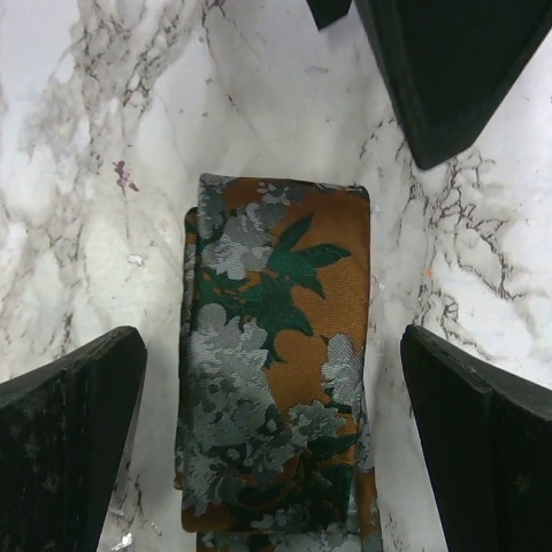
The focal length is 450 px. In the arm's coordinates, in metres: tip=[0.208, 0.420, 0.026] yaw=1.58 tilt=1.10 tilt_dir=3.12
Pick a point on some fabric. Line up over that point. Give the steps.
Fabric: at (276, 470)
Spot straight below the gripper: (268, 338)
Offset right in the image: about 0.002 m
Offset up in the image: about -0.037 m
Image right, in the arm's axes = (cos(yaw), sin(yaw)) = (cos(1.58), sin(1.58)) = (-0.009, 1.000)
Image up, in the arm's axes = (-sin(yaw), cos(yaw)) = (-1.000, -0.009)
Move = offset right * image right + offset up * image up = 0.002 * (-0.009, 1.000) + (-0.037) * (-1.000, -0.009) = (0.037, 0.002) m
Goal = tip + move = (0.208, 0.420) + (0.037, 0.002) = (0.245, 0.422) m
Length of the move = sqrt(0.037^2 + 0.002^2) = 0.037 m
Lined up before the move (within 0.02 m)? 0.037 >= 0.02, so no
